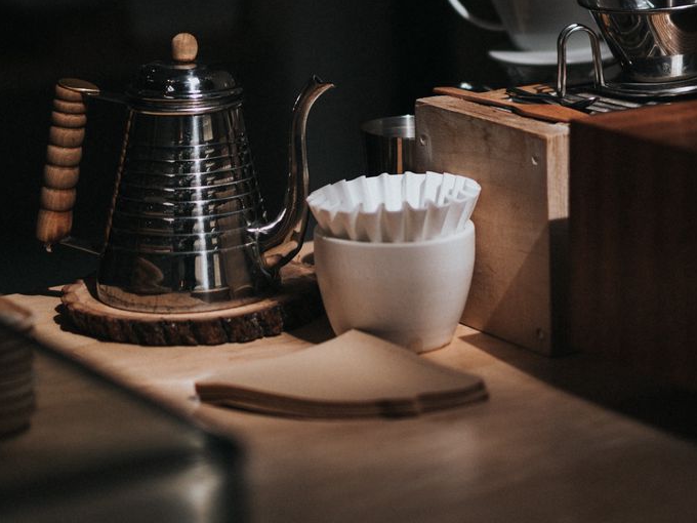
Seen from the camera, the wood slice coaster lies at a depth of 1.69 m.
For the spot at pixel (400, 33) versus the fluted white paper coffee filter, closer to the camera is the fluted white paper coffee filter.
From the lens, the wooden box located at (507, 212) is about 1.69 m away.
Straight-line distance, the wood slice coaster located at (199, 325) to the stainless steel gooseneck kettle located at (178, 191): 0.09 m.
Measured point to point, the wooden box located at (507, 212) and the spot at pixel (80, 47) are 0.39 m apart.
